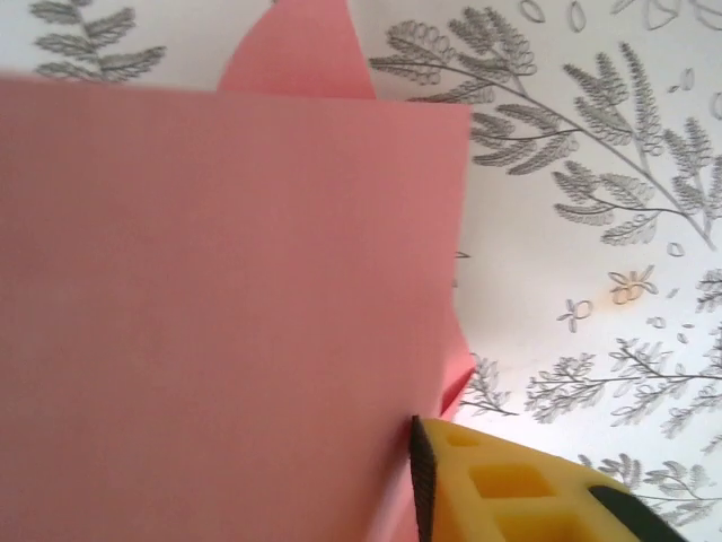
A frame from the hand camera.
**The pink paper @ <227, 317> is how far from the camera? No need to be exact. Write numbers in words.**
Seventy-five millimetres

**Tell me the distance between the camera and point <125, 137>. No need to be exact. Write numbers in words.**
Sixty-five millimetres

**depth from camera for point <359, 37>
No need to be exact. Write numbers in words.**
Seventy-eight millimetres

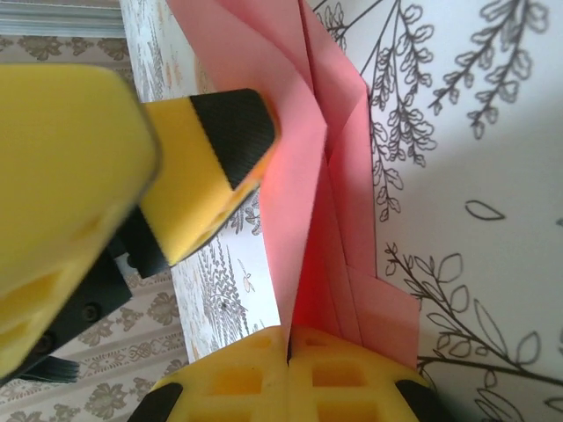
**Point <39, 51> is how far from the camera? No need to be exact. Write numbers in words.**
Six hundred fifty-eight millimetres

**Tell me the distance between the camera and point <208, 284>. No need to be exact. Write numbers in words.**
Two hundred seventy-four millimetres

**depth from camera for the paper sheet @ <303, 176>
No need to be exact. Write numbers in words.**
Seventy-nine millimetres

